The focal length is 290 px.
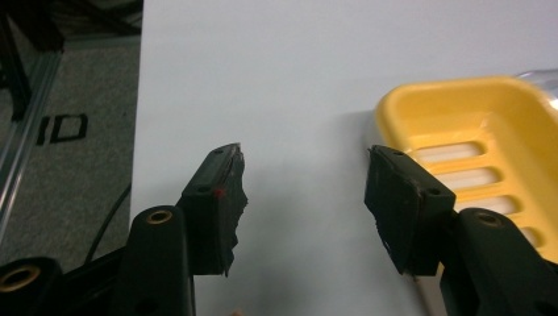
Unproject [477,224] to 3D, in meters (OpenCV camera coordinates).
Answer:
(0.046, 0.015, 0.066)

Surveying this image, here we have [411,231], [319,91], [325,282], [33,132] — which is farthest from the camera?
[33,132]

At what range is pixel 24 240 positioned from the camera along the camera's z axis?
2.318 ft

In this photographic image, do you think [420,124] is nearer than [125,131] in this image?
Yes

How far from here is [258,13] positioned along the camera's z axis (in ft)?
0.802

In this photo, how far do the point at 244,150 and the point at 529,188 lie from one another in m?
0.157

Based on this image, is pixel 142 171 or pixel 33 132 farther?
pixel 33 132

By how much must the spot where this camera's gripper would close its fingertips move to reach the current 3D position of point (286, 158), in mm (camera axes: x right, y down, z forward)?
(-5, -7, 56)

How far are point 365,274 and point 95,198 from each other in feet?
2.717

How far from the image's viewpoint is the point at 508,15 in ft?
0.846

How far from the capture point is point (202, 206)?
73 mm

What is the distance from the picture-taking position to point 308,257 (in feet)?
0.462

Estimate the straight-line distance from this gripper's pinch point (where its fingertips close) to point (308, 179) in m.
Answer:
0.050

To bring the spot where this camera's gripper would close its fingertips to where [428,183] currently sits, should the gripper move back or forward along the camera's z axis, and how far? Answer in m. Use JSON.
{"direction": "back", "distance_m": 0.037}

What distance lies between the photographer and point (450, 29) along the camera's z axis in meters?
0.243

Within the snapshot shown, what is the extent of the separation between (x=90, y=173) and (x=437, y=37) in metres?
0.888

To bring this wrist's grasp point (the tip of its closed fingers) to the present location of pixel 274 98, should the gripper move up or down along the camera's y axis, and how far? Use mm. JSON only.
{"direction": "up", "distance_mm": 48}

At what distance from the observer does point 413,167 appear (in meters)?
0.086

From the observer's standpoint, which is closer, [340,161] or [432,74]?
[340,161]

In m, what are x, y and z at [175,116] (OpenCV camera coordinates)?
(-0.067, -0.027, 0.184)

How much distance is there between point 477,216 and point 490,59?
0.711 feet

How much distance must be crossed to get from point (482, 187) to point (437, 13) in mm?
179

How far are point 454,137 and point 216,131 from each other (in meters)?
0.145

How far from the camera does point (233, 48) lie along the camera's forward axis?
22.1 cm

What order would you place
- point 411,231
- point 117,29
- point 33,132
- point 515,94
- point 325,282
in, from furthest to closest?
point 117,29, point 33,132, point 515,94, point 325,282, point 411,231

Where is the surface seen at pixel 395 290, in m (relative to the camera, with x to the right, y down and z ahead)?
(0.055, 0.062, 0.134)

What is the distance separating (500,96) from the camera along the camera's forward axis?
160mm
